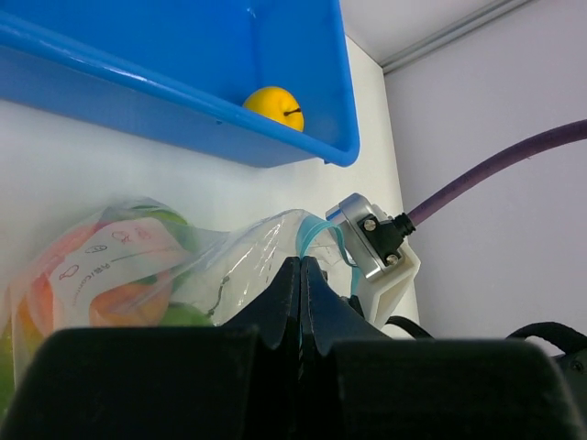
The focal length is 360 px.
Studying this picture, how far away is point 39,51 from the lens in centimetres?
18.7

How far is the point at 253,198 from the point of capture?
17.73 inches

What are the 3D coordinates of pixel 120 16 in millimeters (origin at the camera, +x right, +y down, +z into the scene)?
(-179, -206, 358)

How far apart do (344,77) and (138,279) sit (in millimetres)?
337

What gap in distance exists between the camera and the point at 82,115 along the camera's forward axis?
0.977 feet

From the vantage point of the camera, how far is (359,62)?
2.595 feet

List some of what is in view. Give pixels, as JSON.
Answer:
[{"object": "bag", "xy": [243, 257]}]

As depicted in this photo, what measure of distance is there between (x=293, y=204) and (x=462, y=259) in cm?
43.1

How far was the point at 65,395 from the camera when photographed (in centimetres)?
3.1

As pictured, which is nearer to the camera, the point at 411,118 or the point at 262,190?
the point at 262,190

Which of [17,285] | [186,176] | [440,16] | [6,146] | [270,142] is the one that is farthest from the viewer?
[440,16]

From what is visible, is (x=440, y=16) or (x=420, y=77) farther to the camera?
(x=420, y=77)

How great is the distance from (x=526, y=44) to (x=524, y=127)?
0.572 ft

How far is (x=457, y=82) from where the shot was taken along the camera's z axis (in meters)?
0.80

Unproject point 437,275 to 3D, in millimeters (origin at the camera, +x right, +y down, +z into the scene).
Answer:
(300, 118, 771)

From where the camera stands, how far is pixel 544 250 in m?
0.65

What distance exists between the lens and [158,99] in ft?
0.79

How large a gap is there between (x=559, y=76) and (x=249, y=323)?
0.83 m
